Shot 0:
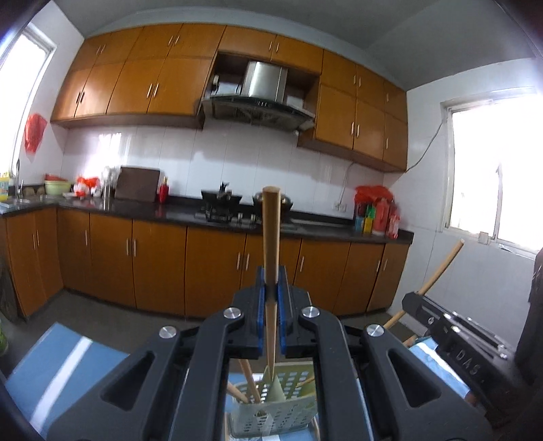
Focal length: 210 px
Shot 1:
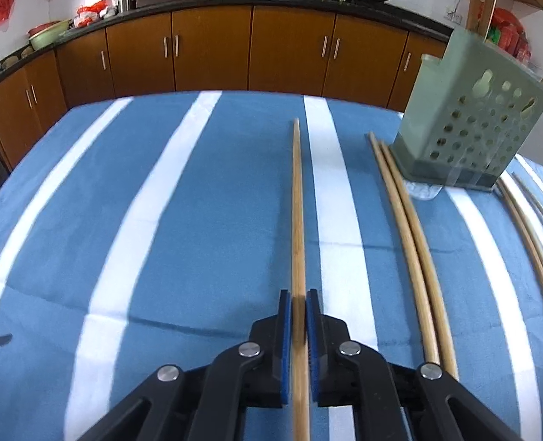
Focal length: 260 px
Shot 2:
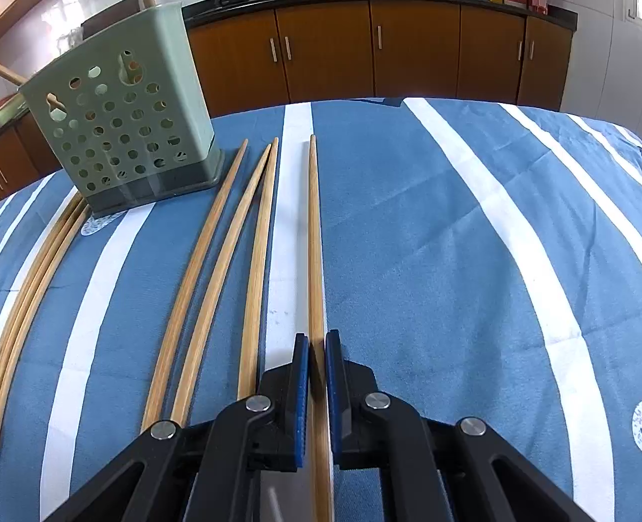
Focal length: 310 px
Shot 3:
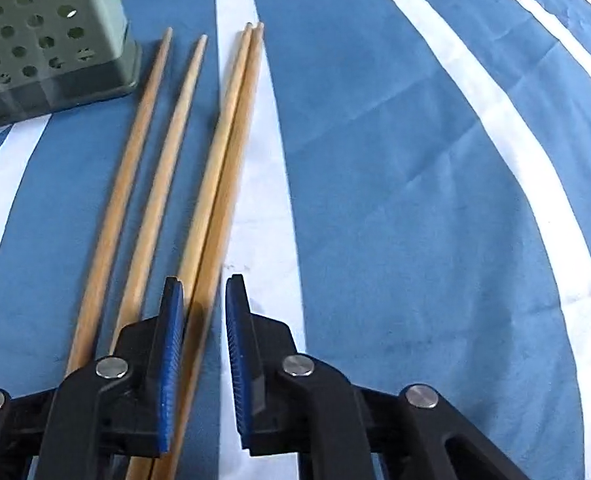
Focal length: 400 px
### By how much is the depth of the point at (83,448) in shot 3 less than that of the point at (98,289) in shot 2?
0.12m

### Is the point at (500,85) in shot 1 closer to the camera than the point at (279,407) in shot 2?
nope

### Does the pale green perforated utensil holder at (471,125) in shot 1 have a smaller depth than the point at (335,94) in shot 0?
yep

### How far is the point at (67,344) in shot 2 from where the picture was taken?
0.14m

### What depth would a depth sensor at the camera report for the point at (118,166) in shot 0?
1.51m

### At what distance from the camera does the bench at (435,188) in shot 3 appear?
0.17m

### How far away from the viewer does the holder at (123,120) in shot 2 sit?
0.17m

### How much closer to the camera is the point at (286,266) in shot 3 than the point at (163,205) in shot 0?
1.41m

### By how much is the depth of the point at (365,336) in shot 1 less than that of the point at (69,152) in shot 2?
0.05m

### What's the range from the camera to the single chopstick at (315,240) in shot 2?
0.17m

